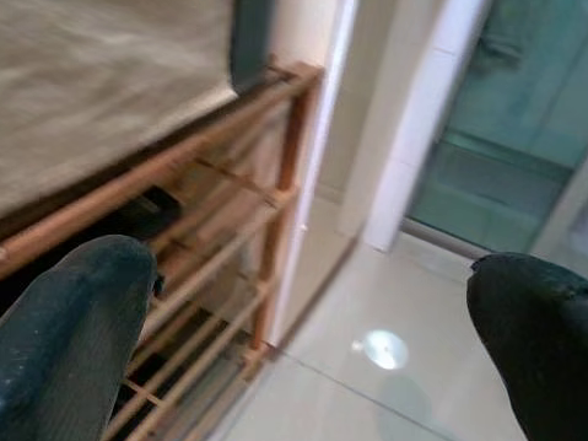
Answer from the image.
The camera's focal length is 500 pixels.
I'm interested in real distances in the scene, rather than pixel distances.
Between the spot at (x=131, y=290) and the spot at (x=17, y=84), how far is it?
~21.8 cm
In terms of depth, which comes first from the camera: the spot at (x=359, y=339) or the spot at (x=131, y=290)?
the spot at (x=131, y=290)
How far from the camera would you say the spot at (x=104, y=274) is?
~7.5 cm
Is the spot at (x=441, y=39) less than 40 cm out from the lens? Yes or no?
no
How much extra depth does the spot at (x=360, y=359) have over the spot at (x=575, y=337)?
~96.2 cm
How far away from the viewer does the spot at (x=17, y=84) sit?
~25.2 cm
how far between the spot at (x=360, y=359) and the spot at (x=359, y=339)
~5.1 cm
